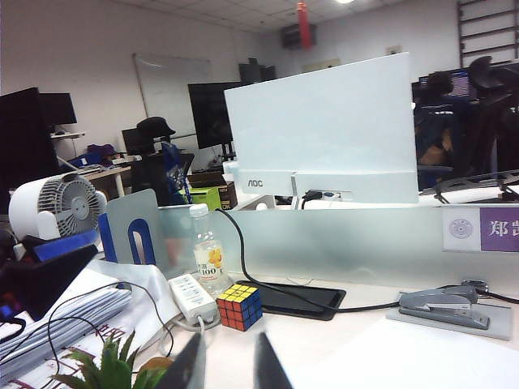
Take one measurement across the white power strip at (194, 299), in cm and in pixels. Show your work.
Physical size ~ 6.1 cm
Endpoints: (179, 308), (207, 292)
Size in pixels = sqrt((207 - 179)**2 + (308 - 292)**2) = 32 px
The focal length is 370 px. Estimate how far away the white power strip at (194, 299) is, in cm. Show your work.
Distance from the camera = focal length * physical size / size in pixels = 370 * 6.1 / 32 = 70.5 cm
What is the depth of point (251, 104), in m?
1.028
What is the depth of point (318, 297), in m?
0.746
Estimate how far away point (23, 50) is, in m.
3.802
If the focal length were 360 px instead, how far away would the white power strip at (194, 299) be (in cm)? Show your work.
Distance from the camera = focal length * physical size / size in pixels = 360 * 6.1 / 32 = 68.6 cm
